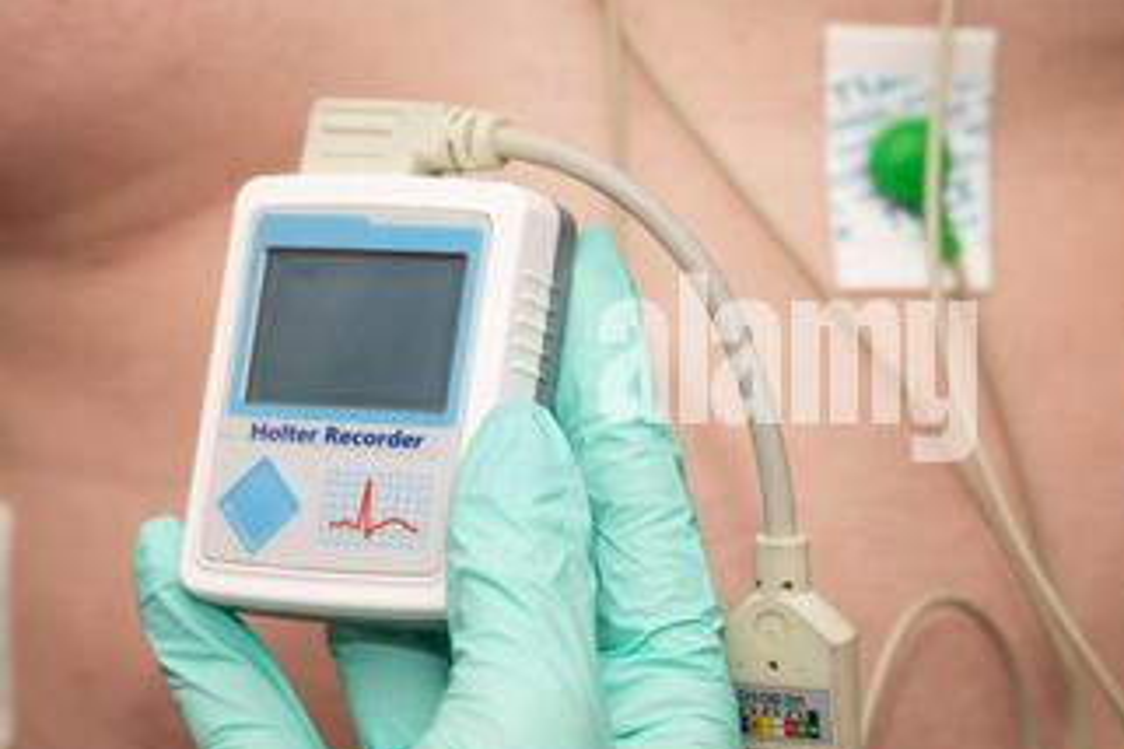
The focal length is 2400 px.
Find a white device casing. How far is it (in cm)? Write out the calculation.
Position in the image: (484, 383)
Edge pixels: (243, 607), (495, 183)
Size in pixels = √((495 − 243)² + (607 − 183)²) = 493 px
Real size ≈ 9.1 cm
Depth = focal length × real size / size in pixels = 2400 × 9.1 / 493 = 44.3 cm
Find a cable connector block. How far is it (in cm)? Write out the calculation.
Position in the image: (400, 138)
Edge pixels: (306, 134), (495, 141)
Size in pixels = √((495 − 306)² + (141 − 134)²) = 189 px
Real size ≈ 3.6 cm
Depth = focal length × real size / size in pixels = 2400 × 3.6 / 189 = 45.7 cm
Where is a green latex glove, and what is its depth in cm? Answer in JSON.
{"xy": [516, 666], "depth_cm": 43.1}
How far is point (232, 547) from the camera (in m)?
0.448
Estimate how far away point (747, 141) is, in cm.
49.4
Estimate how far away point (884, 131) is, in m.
0.497
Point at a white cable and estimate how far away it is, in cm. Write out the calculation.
Position in the image: (709, 295)
Edge pixels: (505, 124), (796, 537)
Size in pixels = √((796 − 505)² + (537 − 124)²) = 505 px
Real size ≈ 9.4 cm
Depth = focal length × real size / size in pixels = 2400 × 9.4 / 505 = 44.7 cm
